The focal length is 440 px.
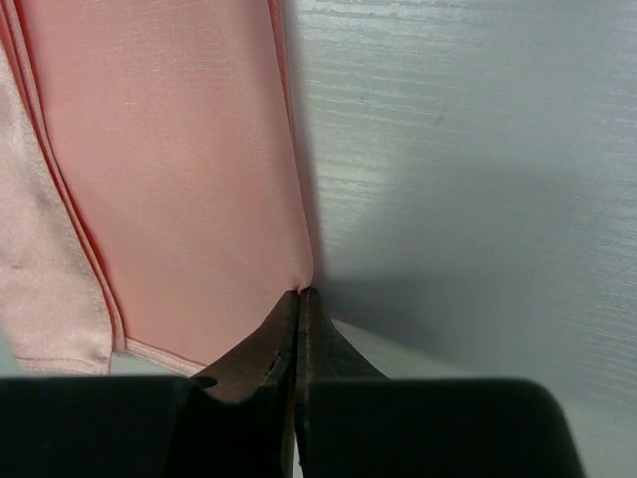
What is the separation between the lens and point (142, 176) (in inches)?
5.96

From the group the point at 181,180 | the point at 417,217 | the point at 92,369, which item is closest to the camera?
the point at 417,217

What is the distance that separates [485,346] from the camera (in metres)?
0.130

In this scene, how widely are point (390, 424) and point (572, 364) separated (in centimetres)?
11.3

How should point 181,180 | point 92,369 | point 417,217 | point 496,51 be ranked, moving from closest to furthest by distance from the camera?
point 496,51 → point 417,217 → point 181,180 → point 92,369

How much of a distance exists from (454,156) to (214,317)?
0.106m

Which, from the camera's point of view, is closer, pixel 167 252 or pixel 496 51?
pixel 496 51

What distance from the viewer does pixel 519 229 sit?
11.2 centimetres

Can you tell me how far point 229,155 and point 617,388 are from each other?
0.129 m

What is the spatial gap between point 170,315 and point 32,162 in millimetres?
81

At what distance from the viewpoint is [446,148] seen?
11.2 cm

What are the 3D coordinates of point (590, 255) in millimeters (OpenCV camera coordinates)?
(67, 4, 108)

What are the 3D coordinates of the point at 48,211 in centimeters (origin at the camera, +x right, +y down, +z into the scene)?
(-11.2, -1.1, 18.0)

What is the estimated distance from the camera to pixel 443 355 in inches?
5.43

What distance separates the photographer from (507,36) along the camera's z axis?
0.096 m

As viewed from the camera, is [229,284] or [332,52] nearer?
[332,52]

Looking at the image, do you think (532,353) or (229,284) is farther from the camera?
(229,284)

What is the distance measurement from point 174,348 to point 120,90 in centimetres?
10.6

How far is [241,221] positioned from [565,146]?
0.305 feet

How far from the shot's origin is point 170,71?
12.9cm

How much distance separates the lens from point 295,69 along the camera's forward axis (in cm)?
11.9

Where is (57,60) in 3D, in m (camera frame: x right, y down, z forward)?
(-0.087, -0.059, 0.145)

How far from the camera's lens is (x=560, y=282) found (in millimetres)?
113
